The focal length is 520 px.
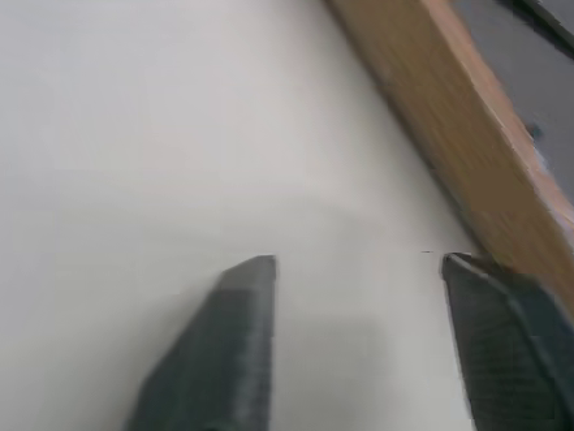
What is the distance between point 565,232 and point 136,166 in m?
0.096

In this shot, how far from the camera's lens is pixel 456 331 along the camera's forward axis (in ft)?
0.317

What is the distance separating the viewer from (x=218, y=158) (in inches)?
4.24

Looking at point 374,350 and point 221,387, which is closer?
point 221,387

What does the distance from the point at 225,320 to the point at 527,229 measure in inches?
3.29

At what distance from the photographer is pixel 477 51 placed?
13.3cm

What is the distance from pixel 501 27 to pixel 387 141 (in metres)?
0.049

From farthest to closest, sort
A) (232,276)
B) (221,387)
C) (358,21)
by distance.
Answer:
(358,21) > (232,276) > (221,387)

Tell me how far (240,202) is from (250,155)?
0.039 feet

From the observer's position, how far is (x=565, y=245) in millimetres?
117

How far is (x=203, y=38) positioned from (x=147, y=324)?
0.215 feet

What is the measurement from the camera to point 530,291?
0.237 feet

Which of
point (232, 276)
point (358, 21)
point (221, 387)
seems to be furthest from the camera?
point (358, 21)

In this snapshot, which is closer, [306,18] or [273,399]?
[273,399]

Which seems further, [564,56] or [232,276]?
[564,56]

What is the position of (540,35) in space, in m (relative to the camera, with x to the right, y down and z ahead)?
(0.078, -0.055, 0.156)

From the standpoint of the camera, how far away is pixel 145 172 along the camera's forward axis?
0.099m

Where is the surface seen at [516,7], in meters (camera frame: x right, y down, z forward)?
(0.069, -0.063, 0.153)

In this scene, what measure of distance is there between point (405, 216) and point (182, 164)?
0.191ft

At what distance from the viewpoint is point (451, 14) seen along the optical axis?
0.122 metres

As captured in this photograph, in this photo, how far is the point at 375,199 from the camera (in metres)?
0.127

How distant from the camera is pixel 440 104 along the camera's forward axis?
126 millimetres

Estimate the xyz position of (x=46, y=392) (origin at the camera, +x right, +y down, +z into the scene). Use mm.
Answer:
(-37, 27, 79)
